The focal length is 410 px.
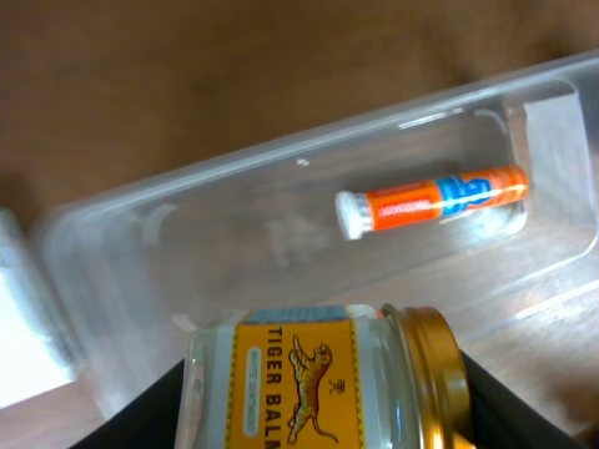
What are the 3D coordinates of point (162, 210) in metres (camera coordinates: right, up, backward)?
(-0.095, 0.010, -0.292)

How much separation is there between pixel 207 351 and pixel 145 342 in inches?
10.15

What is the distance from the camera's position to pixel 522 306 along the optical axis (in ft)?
1.10

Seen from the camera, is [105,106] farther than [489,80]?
No

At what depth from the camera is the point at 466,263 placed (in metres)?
0.32

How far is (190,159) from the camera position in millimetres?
290

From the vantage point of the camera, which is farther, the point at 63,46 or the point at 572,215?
the point at 572,215

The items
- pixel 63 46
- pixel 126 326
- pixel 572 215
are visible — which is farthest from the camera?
pixel 572 215

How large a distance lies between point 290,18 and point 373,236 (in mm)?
168

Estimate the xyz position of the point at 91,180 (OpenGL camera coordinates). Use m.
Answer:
(-0.140, 0.030, -0.285)

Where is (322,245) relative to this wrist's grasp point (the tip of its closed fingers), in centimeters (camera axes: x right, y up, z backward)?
(1.1, 1.8, -21.2)

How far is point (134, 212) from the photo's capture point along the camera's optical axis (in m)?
0.29

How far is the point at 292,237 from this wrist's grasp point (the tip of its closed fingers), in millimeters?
211

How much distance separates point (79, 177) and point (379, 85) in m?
0.22

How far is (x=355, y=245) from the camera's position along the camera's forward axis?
0.31m

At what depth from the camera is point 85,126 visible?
28.0 cm

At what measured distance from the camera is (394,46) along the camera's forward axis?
0.958ft

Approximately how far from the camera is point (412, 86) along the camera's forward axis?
0.30 meters

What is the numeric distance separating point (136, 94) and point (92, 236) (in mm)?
102

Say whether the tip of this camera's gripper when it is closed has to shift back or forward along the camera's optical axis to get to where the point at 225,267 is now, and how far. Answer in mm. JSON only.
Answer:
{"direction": "forward", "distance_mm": 208}

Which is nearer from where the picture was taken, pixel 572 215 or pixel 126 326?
pixel 126 326

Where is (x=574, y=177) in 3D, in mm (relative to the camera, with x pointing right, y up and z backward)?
(231, 39, -321)

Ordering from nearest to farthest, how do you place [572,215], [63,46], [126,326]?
[63,46] → [126,326] → [572,215]

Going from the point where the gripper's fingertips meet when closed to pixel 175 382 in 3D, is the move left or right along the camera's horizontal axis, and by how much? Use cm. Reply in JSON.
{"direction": "left", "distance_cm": 2.9}

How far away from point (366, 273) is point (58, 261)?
0.721 feet

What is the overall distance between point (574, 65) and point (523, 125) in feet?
0.21

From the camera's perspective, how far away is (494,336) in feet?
1.10
